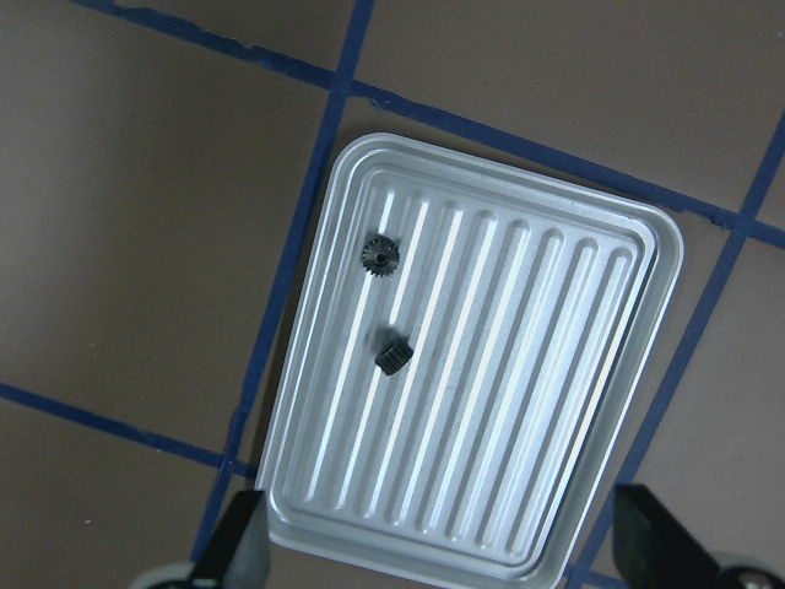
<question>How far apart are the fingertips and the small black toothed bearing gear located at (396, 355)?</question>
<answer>Approximately 0.169 m</answer>
